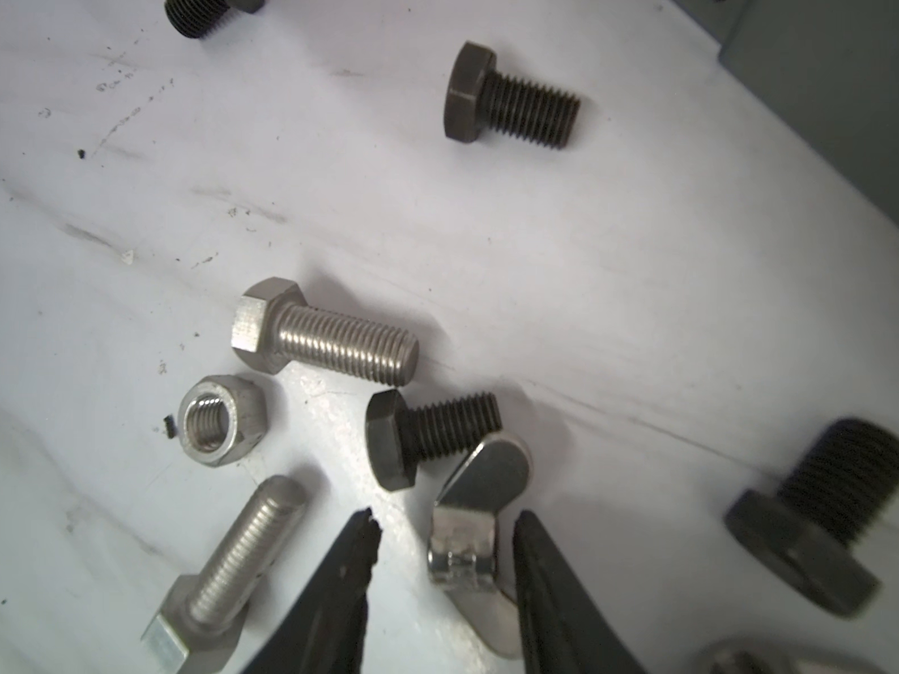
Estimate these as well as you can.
If the camera image were flipped horizontally, on which side of the silver nut at (221,413) would the black screw at (497,101) appear, right or left?
=> left
Is it true or false that the silver nut at (221,413) lies on the side of the black screw at (497,101) opposite the right?
=> true
